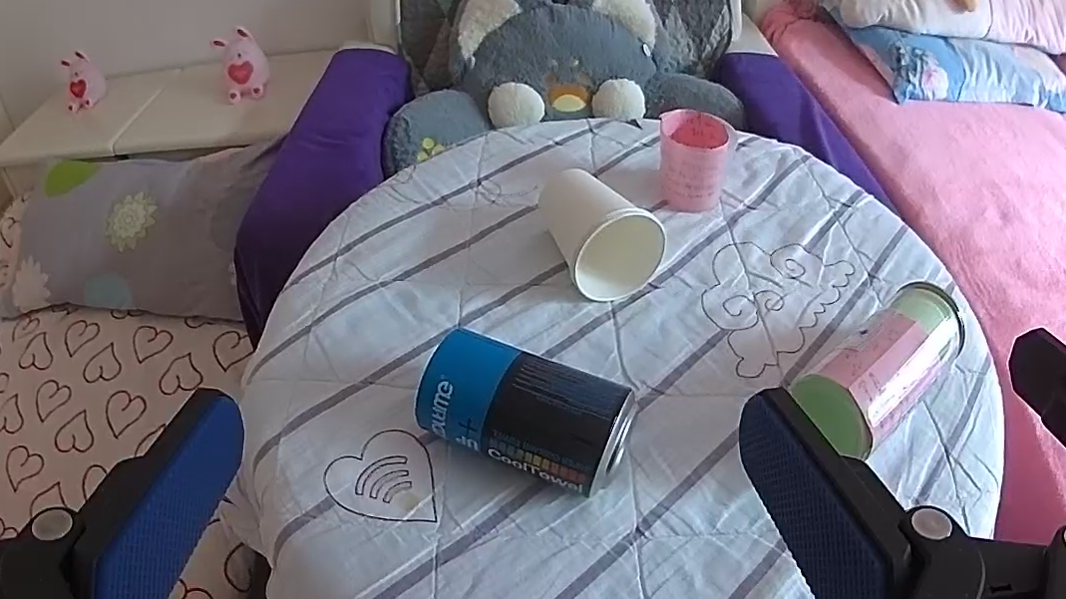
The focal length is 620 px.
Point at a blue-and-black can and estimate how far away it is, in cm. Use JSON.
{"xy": [527, 426], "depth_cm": 30.9}
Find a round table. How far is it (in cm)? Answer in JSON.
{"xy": [601, 560], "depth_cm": 29.2}
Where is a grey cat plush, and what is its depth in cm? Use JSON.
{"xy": [561, 57], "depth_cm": 106.0}
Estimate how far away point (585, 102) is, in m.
1.06
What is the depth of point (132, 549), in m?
0.07
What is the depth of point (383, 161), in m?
1.03
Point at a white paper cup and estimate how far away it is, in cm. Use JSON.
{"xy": [603, 233], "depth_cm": 42.9}
